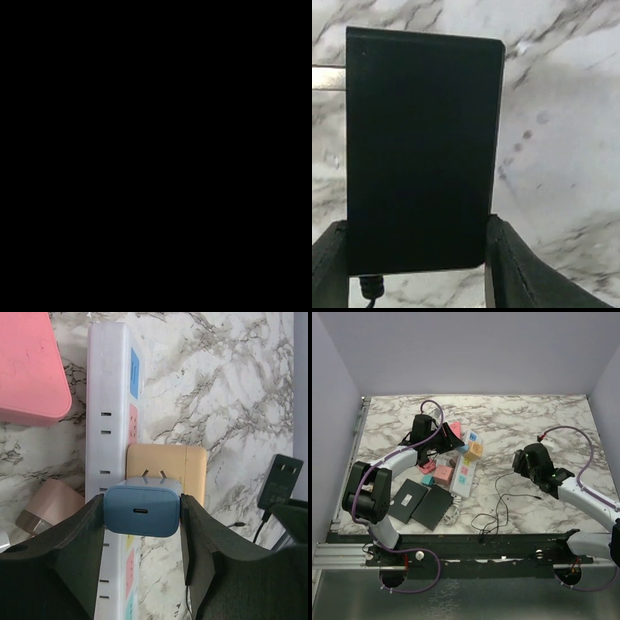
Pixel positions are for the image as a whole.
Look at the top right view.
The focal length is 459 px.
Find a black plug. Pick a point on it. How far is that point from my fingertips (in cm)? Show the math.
Where the fingertips would meet: at (428, 233), depth ≈ 14.9 cm
Black plug: at (420, 147), depth ≈ 12.6 cm
Ahead = object depth - fingertip depth = 12.6 - 14.9 = -2.3 cm
Right of the fingertips ≈ -0.1 cm
Down from the fingertips ≈ -2.7 cm
Total distance = √(ahead² + right² + down²) = √((-2.3)² + (-0.1)² + (-2.7)²) = 3.5 cm
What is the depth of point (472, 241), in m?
0.138
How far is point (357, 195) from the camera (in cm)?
13.0
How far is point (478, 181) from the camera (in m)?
0.131
